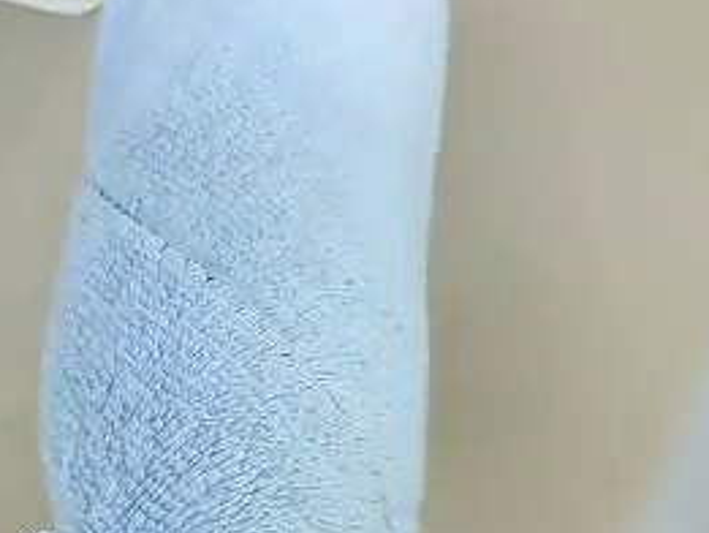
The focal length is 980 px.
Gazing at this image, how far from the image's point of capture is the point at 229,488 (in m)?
0.107

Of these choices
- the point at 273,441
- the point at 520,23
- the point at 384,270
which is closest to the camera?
the point at 273,441

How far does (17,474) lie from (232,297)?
366mm

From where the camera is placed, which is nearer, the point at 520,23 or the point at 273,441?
the point at 273,441

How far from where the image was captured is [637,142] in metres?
0.461

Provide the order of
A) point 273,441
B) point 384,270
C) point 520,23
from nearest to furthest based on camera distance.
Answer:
point 273,441
point 384,270
point 520,23

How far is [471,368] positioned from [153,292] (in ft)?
1.150

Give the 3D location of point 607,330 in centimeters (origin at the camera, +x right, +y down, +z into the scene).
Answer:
(12.2, 2.8, 46.6)

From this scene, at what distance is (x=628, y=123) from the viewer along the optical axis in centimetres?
46.0

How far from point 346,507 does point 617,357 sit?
14.96 inches

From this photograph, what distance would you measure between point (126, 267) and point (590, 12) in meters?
0.380

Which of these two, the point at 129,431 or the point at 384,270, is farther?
the point at 384,270

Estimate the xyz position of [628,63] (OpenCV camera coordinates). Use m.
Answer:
(0.133, -0.098, 0.458)

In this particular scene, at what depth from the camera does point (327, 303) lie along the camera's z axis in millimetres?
125

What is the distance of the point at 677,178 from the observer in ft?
1.522

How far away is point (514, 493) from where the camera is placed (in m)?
0.467

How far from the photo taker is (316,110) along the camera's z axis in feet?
0.467

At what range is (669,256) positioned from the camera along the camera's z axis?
466mm

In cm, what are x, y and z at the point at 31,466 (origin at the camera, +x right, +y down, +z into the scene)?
(-15.3, 9.4, 44.5)

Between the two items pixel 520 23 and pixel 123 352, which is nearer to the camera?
pixel 123 352

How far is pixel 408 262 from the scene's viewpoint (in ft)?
0.453

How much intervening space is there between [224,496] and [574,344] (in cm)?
37.7

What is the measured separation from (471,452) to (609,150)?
0.157m
